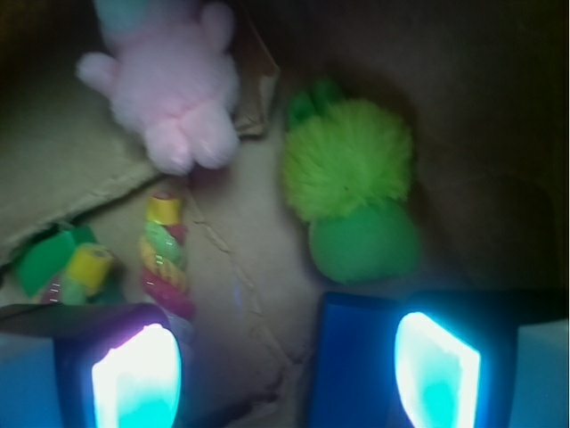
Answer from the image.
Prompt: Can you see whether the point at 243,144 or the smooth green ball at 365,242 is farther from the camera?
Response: the point at 243,144

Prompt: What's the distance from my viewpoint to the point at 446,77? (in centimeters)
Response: about 9.5 cm

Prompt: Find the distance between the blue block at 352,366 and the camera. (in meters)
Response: about 0.113 m

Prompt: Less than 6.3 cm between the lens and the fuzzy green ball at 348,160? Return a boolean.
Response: false

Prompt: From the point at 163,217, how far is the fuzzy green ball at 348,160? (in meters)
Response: about 0.074 m

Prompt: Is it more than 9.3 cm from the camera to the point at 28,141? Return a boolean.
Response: true

